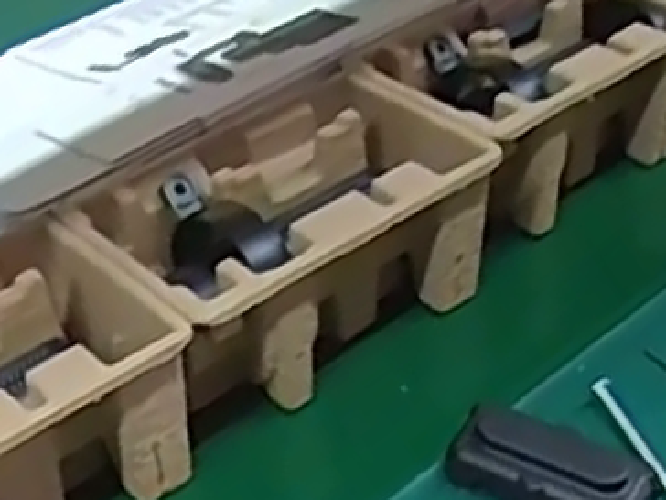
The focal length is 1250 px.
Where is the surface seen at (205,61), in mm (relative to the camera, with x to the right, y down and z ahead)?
(-88, -130, 878)

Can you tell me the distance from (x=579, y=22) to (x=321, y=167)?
9.96 inches

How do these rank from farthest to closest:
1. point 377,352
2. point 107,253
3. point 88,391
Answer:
point 377,352
point 107,253
point 88,391

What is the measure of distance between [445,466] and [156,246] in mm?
214

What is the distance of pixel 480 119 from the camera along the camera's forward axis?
2.576 ft

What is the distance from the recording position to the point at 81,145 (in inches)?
31.66

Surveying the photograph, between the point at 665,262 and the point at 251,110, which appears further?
the point at 665,262

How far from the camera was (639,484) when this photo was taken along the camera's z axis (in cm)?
63.4

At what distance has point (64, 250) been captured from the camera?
0.704 metres

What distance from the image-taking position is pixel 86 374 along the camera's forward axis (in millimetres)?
601

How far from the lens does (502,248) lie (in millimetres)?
846

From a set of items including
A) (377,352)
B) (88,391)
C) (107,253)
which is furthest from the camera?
(377,352)

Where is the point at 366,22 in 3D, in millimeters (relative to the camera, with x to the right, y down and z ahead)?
(24, -161, 895)

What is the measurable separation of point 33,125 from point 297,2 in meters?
0.235

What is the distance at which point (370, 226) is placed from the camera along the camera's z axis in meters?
0.694

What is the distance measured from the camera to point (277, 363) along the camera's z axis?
70.7 cm

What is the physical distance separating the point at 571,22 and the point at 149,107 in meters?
0.319

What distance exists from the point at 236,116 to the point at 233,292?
0.629 ft

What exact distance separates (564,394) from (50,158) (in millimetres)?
352

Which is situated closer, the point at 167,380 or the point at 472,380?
the point at 167,380

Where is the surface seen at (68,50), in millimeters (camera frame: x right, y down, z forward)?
(-202, -152, 974)

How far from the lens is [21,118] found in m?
0.856

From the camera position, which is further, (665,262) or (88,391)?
(665,262)
